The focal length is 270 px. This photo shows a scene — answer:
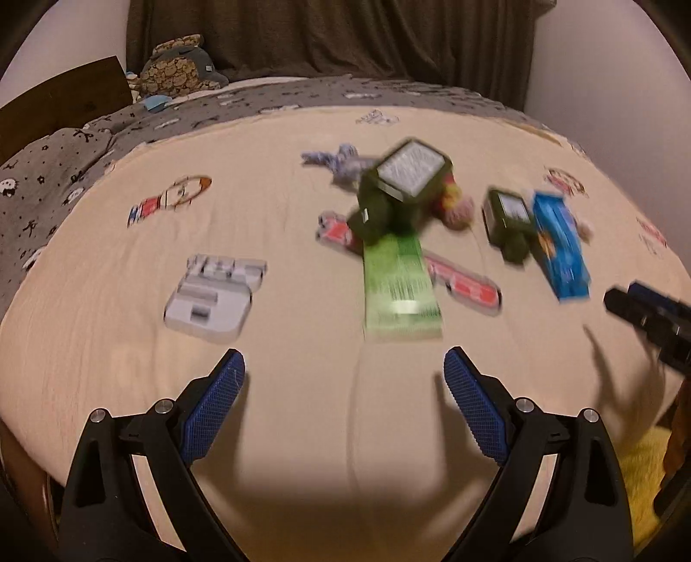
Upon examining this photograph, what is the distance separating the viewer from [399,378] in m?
0.125

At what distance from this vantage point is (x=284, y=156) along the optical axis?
0.305 metres

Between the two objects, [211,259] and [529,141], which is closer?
[211,259]

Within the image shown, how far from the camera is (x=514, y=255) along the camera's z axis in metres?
0.178

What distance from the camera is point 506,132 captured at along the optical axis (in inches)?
17.39

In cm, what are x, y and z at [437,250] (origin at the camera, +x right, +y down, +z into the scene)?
(6.7, -2.0, 18.7)

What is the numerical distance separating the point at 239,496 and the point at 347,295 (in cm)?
12.7

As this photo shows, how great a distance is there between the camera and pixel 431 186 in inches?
6.87

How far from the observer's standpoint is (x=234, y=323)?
14.4 cm

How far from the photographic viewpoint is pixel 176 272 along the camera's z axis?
0.570ft

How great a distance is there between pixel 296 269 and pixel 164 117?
0.930 metres

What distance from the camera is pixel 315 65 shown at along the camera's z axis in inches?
42.62

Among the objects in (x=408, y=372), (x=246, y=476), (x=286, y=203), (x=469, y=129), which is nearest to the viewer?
(x=246, y=476)

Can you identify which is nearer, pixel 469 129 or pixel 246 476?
pixel 246 476

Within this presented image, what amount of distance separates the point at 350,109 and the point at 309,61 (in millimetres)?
1060

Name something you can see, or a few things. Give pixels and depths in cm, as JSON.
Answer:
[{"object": "grey-blue crumpled scrap", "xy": [340, 161], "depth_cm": 23.7}]

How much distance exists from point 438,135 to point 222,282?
1.272ft

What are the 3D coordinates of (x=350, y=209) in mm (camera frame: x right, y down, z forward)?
(3, -58, 221)
